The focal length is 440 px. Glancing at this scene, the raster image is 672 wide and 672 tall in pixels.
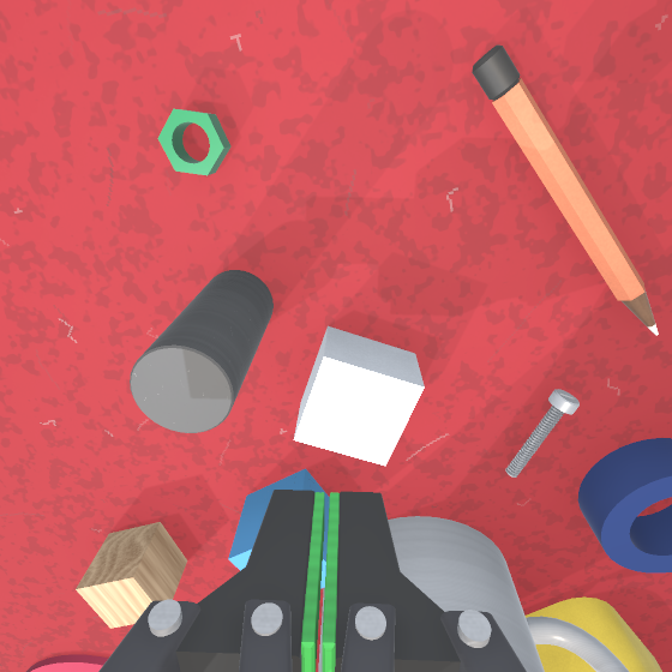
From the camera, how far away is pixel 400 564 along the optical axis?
6.81 inches

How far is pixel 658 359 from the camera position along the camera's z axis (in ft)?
0.508

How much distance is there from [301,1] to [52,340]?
0.455 feet

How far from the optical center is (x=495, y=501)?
0.187 metres

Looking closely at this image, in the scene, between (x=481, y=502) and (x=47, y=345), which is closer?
(x=47, y=345)

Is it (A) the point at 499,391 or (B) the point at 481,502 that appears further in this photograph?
(B) the point at 481,502

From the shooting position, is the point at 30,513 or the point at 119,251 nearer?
the point at 119,251

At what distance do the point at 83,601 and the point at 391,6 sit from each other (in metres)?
0.292

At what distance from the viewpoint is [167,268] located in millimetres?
147

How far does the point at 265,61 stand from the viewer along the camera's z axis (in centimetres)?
12.0

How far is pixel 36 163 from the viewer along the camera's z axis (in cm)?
13.4

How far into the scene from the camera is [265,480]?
186 mm

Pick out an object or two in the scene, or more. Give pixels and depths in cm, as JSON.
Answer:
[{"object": "pencil", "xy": [562, 179], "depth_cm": 12.2}, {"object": "cylinder", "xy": [203, 354], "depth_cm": 9.6}, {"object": "nut", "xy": [177, 144], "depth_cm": 12.5}, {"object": "bolt", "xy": [541, 430], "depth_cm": 16.2}, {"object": "cube", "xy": [132, 574], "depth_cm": 17.7}, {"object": "block", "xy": [359, 396], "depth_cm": 13.9}]

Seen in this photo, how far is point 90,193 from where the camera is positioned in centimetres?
13.7

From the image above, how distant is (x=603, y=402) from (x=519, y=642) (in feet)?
0.301

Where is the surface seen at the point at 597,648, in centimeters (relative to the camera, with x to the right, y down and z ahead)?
(10.6, 12.7, 17.6)

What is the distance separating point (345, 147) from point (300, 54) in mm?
26

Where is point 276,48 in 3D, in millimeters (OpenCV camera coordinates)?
(-16, -78, 118)
